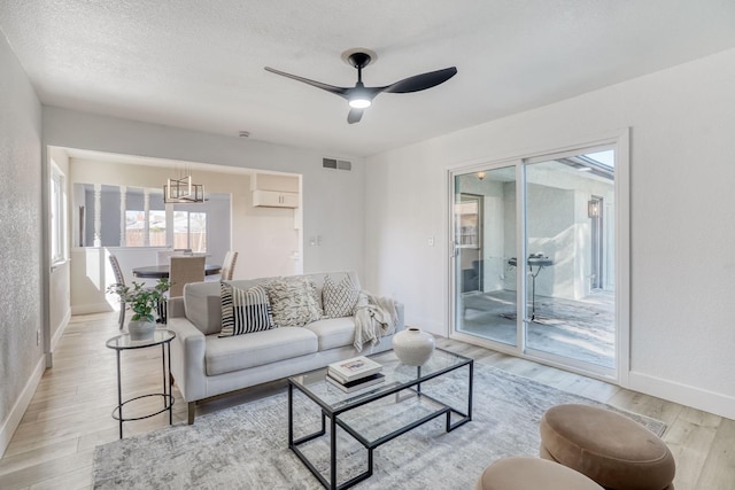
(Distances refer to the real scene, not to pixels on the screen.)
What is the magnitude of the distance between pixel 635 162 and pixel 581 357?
183 cm

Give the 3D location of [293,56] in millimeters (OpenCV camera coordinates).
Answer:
(-530, -1347, 2539)

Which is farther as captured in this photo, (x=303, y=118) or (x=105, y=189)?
(x=105, y=189)

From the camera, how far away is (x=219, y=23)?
2.15 metres

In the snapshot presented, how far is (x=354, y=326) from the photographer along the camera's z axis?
324 cm

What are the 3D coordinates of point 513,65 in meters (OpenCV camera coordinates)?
(1.11, -1.36, 2.69)

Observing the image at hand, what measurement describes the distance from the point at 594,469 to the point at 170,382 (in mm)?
2789

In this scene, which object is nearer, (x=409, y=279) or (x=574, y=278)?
(x=574, y=278)

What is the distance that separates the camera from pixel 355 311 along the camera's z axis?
3.53m

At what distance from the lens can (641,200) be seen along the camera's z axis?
2906mm

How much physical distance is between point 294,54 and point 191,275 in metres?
3.16

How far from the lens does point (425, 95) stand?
3.25m

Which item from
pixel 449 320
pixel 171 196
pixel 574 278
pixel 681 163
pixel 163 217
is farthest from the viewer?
pixel 163 217

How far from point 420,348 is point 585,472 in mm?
1050

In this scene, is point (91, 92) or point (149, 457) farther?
point (91, 92)

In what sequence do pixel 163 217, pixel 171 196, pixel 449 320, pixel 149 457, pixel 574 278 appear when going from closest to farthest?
pixel 149 457 < pixel 574 278 < pixel 449 320 < pixel 171 196 < pixel 163 217

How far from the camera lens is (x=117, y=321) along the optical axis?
208 inches

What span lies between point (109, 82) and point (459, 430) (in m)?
3.79

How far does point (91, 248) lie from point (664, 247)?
7.57 meters

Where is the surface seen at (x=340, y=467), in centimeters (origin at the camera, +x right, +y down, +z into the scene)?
(-15, 123, 196)

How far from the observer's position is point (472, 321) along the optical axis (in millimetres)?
4422

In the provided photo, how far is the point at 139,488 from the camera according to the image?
1800mm

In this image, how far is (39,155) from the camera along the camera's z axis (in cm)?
333
